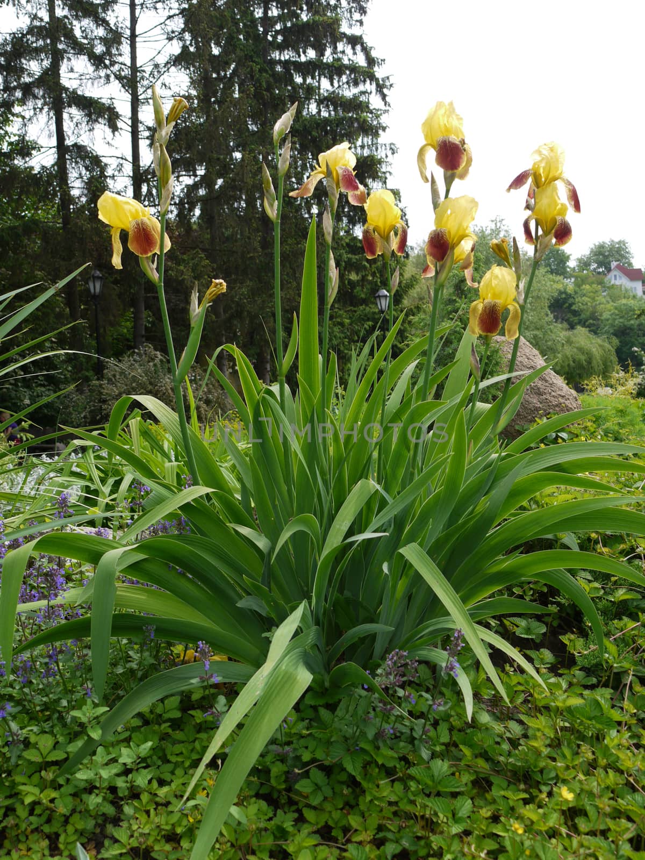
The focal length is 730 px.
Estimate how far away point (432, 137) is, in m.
0.948
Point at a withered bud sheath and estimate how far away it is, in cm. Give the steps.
Pixel: (269, 194)
Opposite edges: (263, 162), (273, 222)
Size in pixels = sqrt((273 - 263)**2 + (222 - 162)**2) = 61 px
Real size ~ 8.4 cm
Depth = focal length * real size / size in pixels = 730 * 8.4 / 61 = 100.5 cm
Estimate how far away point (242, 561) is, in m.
1.033
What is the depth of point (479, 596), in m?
1.024
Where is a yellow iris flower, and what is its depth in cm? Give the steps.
Pixel: (451, 233)
Opposite edges: (434, 273), (464, 195)
Size in pixels = sqrt((464 - 434)**2 + (273 - 195)**2) = 84 px
Real size ~ 10.8 cm
Depth = focal length * real size / size in pixels = 730 * 10.8 / 84 = 93.9 cm
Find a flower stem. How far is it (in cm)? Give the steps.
Pixel: (172, 356)
Opposite edges: (159, 219), (195, 482)
Size in pixels = sqrt((195 - 159)**2 + (482 - 219)**2) = 265 px
Real size ~ 35.0 cm
Depth = focal length * real size / size in pixels = 730 * 35.0 / 265 = 96.4 cm
